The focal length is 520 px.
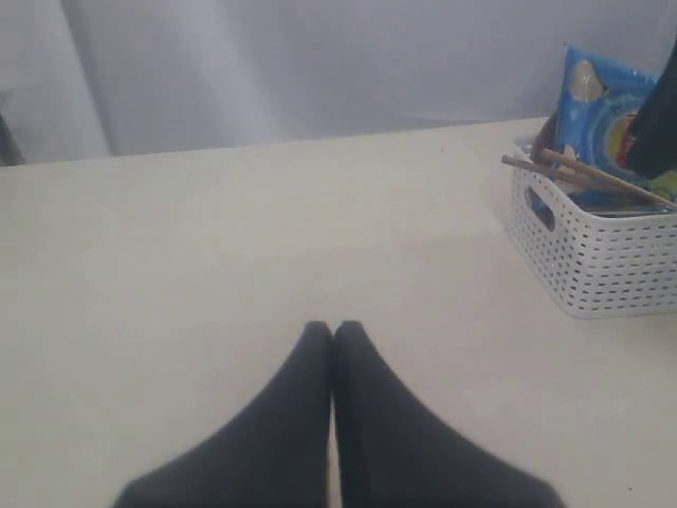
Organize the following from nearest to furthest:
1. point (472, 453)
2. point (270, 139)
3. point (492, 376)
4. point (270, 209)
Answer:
point (472, 453) < point (492, 376) < point (270, 209) < point (270, 139)

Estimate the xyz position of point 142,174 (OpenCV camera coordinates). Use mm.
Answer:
(-247, -72, 664)

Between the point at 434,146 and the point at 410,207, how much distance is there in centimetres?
16.4

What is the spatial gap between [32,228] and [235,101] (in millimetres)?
281

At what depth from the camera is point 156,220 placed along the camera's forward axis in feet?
1.84

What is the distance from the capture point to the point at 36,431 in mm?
339

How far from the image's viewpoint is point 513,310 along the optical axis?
0.41 metres

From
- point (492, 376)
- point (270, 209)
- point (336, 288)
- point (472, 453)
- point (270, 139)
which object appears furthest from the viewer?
point (270, 139)

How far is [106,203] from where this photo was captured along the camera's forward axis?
60.1 cm

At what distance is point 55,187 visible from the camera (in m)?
0.64

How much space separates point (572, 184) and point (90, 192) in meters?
0.53

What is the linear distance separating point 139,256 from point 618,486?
0.42 m

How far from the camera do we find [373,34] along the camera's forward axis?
0.65 m

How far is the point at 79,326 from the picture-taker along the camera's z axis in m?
0.42

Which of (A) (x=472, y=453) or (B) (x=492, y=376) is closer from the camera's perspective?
(A) (x=472, y=453)

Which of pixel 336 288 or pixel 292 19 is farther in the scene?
pixel 292 19

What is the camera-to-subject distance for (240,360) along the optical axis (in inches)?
14.95

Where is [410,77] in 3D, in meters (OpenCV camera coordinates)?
(0.097, -0.200, 0.682)

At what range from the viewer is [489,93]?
70.6cm

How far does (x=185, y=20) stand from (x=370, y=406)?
63.3 centimetres

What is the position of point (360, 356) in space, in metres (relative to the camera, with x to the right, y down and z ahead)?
(0.005, 0.024, 0.101)

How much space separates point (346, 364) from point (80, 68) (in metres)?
0.67

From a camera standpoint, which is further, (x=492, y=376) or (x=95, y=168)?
(x=95, y=168)
